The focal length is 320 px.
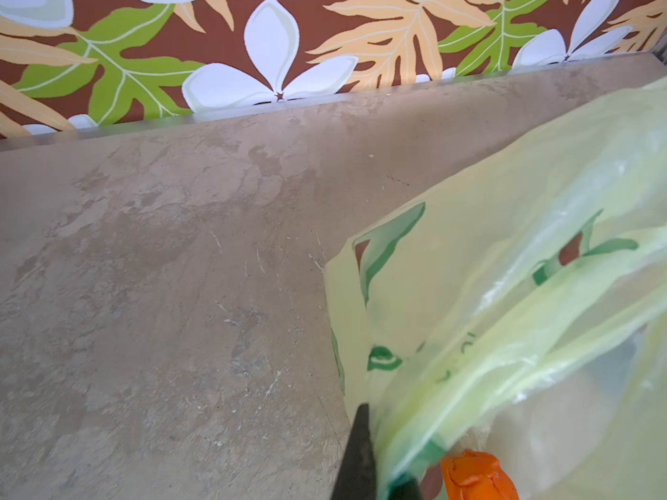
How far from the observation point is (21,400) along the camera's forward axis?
0.939ft

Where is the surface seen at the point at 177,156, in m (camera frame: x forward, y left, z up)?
(0.392, 0.176, 0.102)

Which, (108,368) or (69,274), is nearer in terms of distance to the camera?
(108,368)

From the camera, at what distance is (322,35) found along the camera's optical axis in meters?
0.399

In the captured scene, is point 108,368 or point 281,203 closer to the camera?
point 108,368

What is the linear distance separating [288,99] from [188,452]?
404mm

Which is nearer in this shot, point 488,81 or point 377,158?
point 377,158

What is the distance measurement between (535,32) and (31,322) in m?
0.702

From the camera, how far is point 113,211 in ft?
1.184

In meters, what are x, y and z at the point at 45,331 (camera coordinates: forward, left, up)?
(0.309, 0.244, -0.065)

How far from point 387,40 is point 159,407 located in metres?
0.462

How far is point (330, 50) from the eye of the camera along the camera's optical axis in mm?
417

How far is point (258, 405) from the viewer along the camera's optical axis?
0.279 meters

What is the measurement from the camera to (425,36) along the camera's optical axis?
42.5 centimetres

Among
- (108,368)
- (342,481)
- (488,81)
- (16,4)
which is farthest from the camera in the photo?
(488,81)

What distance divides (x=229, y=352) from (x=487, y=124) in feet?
1.361

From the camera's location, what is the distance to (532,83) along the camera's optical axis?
1.503 feet

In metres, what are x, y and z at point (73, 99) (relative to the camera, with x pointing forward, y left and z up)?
(0.406, 0.295, 0.163)

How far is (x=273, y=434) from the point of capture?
10.60 inches

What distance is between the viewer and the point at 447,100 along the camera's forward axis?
1.444 feet

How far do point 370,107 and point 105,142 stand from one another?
0.318 metres

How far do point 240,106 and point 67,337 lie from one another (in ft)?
1.030

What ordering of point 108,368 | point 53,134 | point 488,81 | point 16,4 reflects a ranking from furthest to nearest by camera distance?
point 488,81 > point 53,134 > point 16,4 > point 108,368
